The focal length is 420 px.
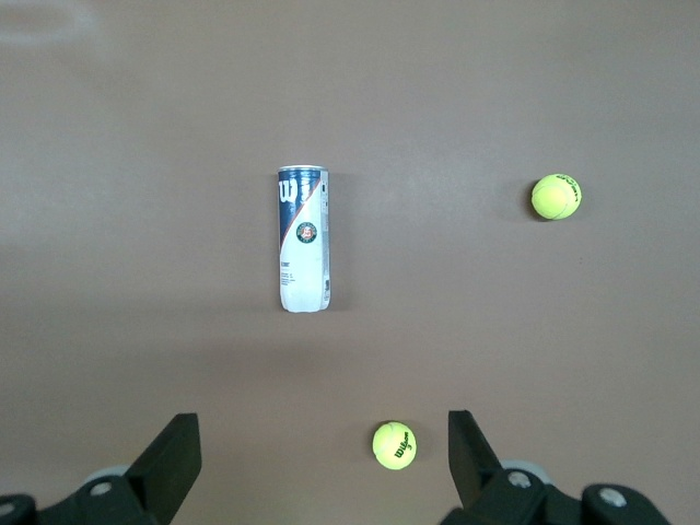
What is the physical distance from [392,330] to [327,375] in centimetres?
12.8

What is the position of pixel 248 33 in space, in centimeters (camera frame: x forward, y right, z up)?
(64.4, -15.9, 35.4)

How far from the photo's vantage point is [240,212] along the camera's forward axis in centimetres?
66.9

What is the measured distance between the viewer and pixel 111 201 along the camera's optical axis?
0.67 m

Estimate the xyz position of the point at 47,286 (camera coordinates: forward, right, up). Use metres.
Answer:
(0.683, -0.498, -0.036)

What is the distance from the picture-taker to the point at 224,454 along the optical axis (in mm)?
702

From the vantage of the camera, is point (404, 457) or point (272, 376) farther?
point (272, 376)

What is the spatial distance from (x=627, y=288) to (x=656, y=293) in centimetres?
4.7

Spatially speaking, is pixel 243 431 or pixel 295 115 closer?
pixel 295 115

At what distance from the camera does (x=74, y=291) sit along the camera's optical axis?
0.68 m

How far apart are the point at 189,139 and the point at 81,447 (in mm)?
546

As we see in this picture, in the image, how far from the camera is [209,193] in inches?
26.24

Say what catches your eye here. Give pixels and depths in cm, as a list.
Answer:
- ball [395,445]: 63.2 cm

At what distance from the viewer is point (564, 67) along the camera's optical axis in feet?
2.09

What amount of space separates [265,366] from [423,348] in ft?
0.85

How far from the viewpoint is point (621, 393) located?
2.218 feet

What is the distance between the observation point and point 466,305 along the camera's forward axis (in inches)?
26.42
